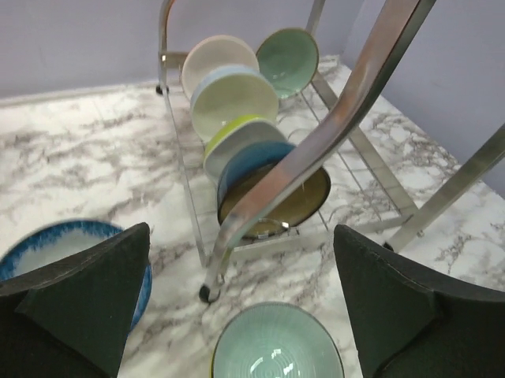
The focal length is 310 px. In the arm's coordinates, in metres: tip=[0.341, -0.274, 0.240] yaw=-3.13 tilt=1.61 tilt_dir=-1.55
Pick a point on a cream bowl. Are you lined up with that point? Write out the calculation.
Cream bowl: at (233, 90)
Going straight down, the gripper lands at: (202, 355)
Offset right in the image: about -0.004 m
Offset up in the image: about 0.284 m
Image right, in the arm's axes = (cos(yaw), sin(yaw)) = (cos(-3.13), sin(-3.13)) = (-1.000, -0.012)
Image up, in the arm's axes = (-sin(yaw), cos(yaw)) = (0.012, -1.000)
Move = offset right * image right + offset up * image up = -0.004 * (-1.000, -0.012) + 0.284 * (0.012, -1.000) = (0.007, -0.284) m
Goal = tip + move = (0.341, -0.274) + (0.007, -0.284) = (0.348, -0.558) m
Distance to move = sqrt(0.007^2 + (-0.284)^2) = 0.284 m
Lined up (within 0.02 m)? 0.284 >= 0.02, so no
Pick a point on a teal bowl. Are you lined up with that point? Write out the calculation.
Teal bowl: at (274, 340)
Going straight down, the gripper lands at: (202, 355)
Offset right in the image: about 0.064 m
Offset up in the image: about 0.007 m
Image right, in the arm's axes = (cos(yaw), sin(yaw)) = (cos(-3.13), sin(-3.13)) = (-1.000, -0.012)
Image up, in the arm's axes = (-sin(yaw), cos(yaw)) = (0.012, -1.000)
Move = offset right * image right + offset up * image up = 0.064 * (-1.000, -0.012) + 0.007 * (0.012, -1.000) = (-0.064, -0.008) m
Goal = tip + move = (0.341, -0.274) + (-0.064, -0.008) = (0.277, -0.282) m
Distance to move = sqrt((-0.064)^2 + (-0.008)^2) = 0.064 m
Lined up (within 0.02 m)? 0.064 >= 0.02, so no
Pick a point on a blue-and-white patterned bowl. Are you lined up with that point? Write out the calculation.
Blue-and-white patterned bowl: at (64, 239)
Going straight down, the gripper lands at: (202, 355)
Offset right in the image: about -0.139 m
Offset up in the image: about 0.068 m
Image right, in the arm's axes = (cos(yaw), sin(yaw)) = (cos(-3.13), sin(-3.13)) = (-1.000, -0.012)
Image up, in the arm's axes = (-sin(yaw), cos(yaw)) = (0.012, -1.000)
Move = offset right * image right + offset up * image up = -0.139 * (-1.000, -0.012) + 0.068 * (0.012, -1.000) = (0.140, -0.066) m
Goal = tip + move = (0.341, -0.274) + (0.140, -0.066) = (0.481, -0.340) m
Distance to move = sqrt(0.140^2 + (-0.066)^2) = 0.155 m
Lined up (within 0.02 m)? 0.155 >= 0.02, so no
